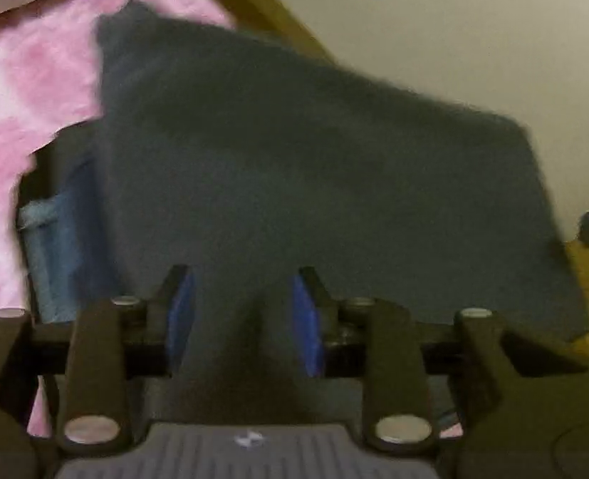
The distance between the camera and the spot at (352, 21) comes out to 43.7 inches.
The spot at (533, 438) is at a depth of 2.4 inches.
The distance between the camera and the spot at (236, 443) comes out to 2.5 inches.
